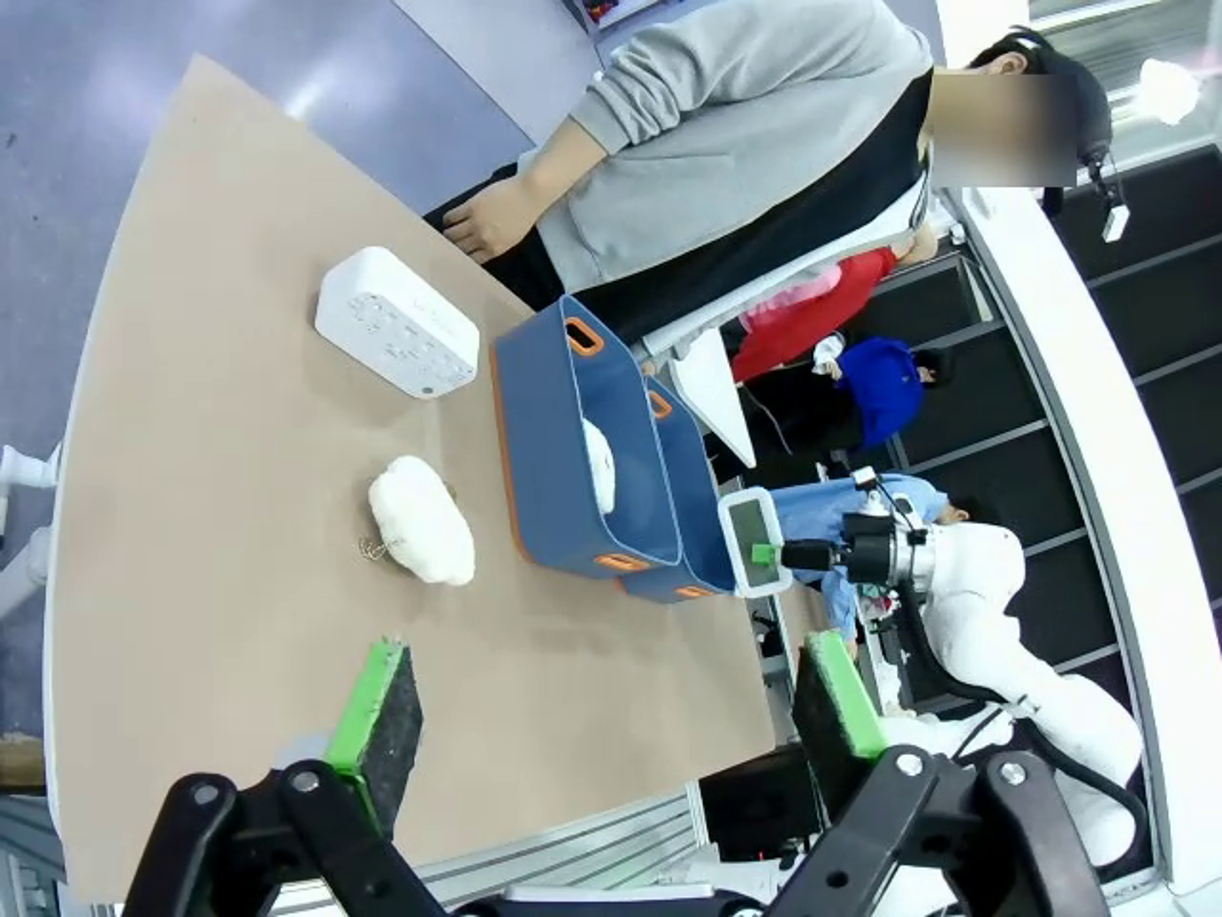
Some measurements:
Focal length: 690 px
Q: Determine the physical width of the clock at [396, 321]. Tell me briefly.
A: Around 7.9 centimeters, I'd say.
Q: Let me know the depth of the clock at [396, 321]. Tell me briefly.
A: Looks like 48.1 centimeters.
